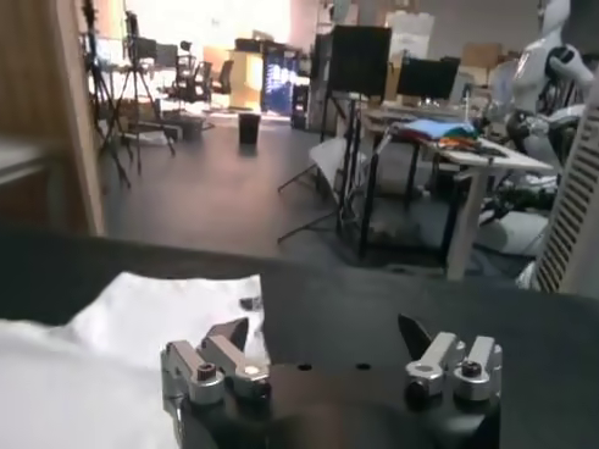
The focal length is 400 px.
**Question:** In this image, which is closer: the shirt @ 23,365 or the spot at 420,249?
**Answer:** the shirt @ 23,365

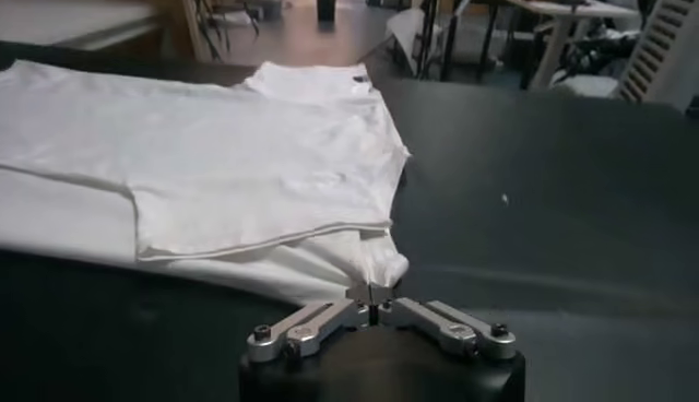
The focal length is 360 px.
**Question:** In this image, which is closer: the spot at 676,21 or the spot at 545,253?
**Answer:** the spot at 545,253

